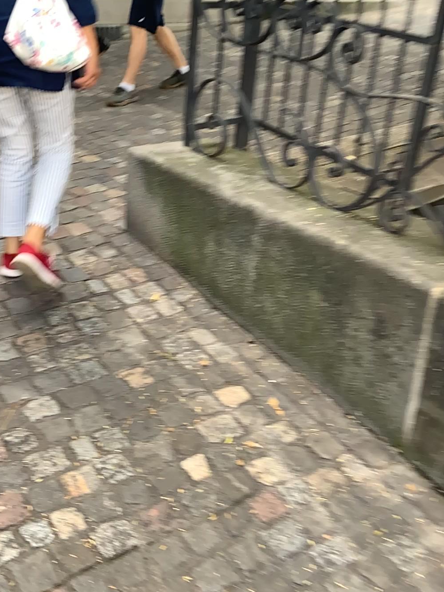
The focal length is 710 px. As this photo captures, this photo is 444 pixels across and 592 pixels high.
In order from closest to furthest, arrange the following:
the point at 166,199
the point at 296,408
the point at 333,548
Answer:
the point at 333,548
the point at 296,408
the point at 166,199

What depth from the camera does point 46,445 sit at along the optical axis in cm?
198

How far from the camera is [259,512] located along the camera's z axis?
74.1 inches

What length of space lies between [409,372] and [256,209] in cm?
75

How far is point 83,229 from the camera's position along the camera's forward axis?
311 cm

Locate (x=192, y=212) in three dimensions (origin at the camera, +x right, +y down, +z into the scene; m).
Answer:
(-0.11, -0.32, 2.73)

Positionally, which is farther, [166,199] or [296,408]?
[166,199]

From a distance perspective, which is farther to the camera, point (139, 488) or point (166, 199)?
point (166, 199)

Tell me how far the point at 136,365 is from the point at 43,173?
2.67 ft

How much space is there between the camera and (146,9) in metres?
4.63

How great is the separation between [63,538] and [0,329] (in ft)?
3.02

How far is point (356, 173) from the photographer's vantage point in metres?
2.58

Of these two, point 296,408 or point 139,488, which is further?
point 296,408

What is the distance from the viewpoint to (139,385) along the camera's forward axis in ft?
7.44

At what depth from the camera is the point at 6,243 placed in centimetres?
255

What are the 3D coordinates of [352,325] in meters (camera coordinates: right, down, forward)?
(0.40, 0.09, 2.17)

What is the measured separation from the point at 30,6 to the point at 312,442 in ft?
5.15

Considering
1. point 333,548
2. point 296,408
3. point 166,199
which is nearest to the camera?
point 333,548

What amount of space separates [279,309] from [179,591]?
1040 millimetres

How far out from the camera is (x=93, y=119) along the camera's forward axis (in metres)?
4.40

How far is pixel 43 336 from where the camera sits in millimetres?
2424

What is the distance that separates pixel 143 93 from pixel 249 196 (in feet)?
8.81

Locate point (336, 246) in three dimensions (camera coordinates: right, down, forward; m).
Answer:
(0.34, -0.15, 2.14)
